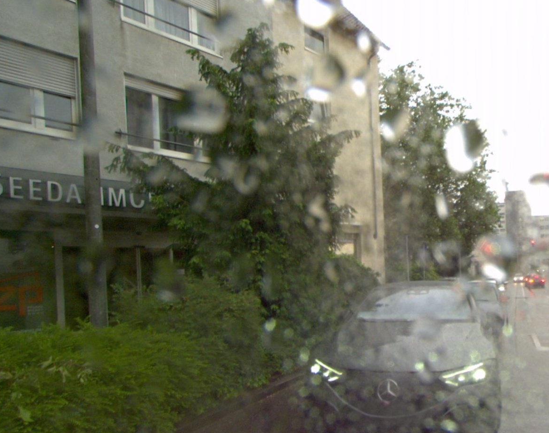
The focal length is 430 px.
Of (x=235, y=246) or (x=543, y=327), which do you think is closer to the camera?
(x=235, y=246)

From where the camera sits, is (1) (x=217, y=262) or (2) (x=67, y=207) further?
(2) (x=67, y=207)

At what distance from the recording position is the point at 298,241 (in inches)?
283

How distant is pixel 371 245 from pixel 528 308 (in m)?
8.36

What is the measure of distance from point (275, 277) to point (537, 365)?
4979 millimetres

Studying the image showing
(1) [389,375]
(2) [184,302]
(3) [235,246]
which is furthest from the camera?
(3) [235,246]

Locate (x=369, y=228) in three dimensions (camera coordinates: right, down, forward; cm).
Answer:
(407, 47, 1763)

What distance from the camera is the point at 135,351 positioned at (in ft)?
16.1

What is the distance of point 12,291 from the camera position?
36.9 feet

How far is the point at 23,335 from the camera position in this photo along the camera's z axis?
11182 millimetres

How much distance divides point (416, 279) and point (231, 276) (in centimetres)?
1511

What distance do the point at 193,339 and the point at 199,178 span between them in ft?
19.2

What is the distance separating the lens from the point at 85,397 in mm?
3941

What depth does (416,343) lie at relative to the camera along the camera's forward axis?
4002mm

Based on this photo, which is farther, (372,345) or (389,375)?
(372,345)

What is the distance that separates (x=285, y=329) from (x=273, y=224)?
1.90 metres

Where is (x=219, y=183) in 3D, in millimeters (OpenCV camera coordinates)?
(-839, -575, 8626)

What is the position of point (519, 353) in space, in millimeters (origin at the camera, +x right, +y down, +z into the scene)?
(5141, 2811, 7780)

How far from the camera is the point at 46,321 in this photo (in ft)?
37.7

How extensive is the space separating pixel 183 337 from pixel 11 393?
194 cm

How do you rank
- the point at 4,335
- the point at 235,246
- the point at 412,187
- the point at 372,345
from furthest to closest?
1. the point at 412,187
2. the point at 4,335
3. the point at 235,246
4. the point at 372,345

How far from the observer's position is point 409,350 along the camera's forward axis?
387 centimetres

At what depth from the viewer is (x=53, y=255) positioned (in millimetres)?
11748
